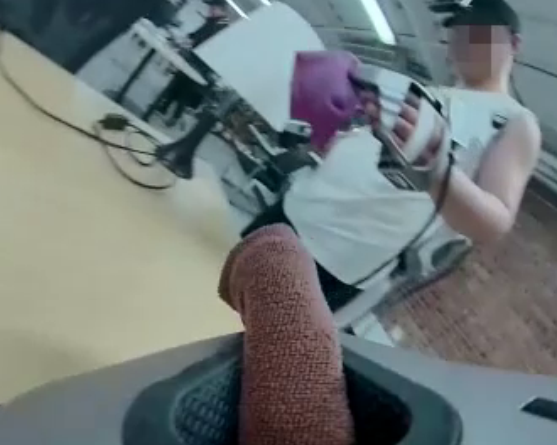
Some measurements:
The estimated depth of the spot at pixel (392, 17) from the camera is 86.2 inches.
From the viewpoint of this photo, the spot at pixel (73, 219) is 8.6 inches away.
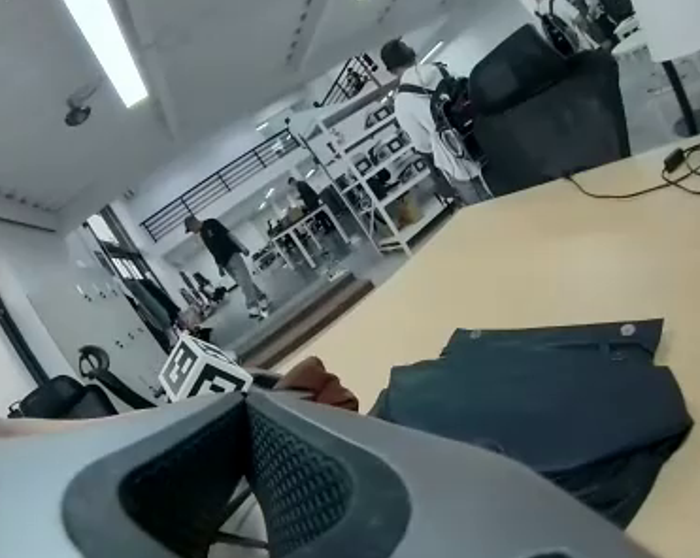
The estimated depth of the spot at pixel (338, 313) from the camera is 122.4 inches.
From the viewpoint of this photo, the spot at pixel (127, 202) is 121.9 inches away.
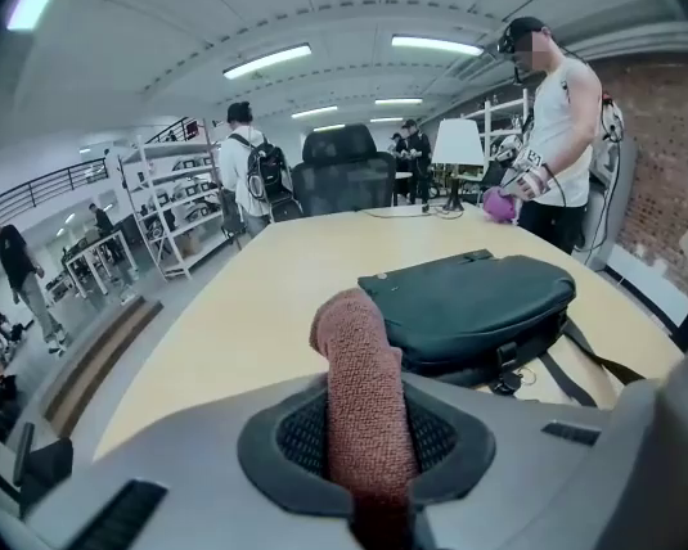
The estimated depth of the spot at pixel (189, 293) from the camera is 78.5 inches.
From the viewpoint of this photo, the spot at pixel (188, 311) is 15.0 inches away.
